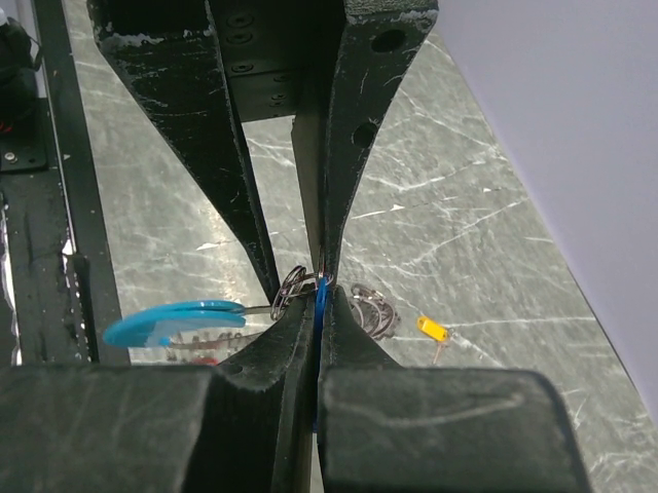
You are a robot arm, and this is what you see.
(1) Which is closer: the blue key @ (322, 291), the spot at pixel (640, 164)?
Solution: blue key @ (322, 291)
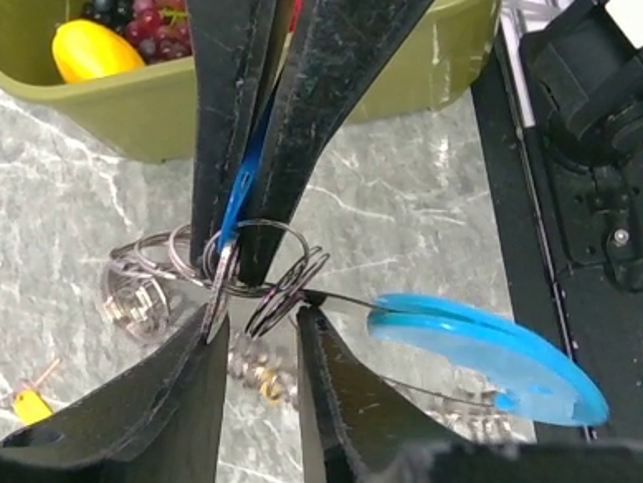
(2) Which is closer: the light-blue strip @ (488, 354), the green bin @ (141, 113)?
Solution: light-blue strip
